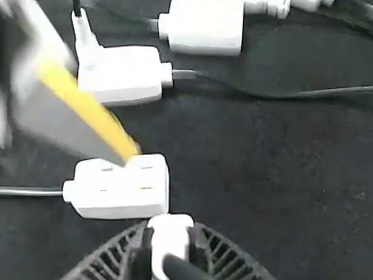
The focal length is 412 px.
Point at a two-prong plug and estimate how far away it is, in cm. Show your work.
Pixel: (169, 238)
Edge pixels: (151, 254), (188, 254)
Size in pixels = 188 − 151 = 37 px
Real size ≈ 1.1 cm
Distance = focal length × real size / size in pixels = 412 × 1.1 / 37 = 12.2 cm
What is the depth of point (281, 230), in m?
0.215
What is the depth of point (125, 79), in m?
0.243
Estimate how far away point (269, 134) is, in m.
0.241
